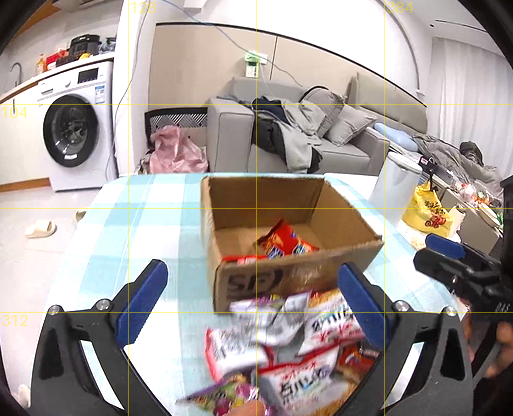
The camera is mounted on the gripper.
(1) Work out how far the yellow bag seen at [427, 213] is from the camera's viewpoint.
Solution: 58 cm
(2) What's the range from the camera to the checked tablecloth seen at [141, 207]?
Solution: 36 cm
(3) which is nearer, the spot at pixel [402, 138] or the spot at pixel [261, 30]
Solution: The spot at pixel [261, 30]
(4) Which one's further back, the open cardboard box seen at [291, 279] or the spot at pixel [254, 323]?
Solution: The open cardboard box seen at [291, 279]
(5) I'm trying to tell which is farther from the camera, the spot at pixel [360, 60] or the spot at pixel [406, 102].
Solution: The spot at pixel [406, 102]
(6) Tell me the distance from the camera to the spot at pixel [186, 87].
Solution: 144 cm
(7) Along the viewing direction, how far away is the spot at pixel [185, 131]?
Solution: 161 cm
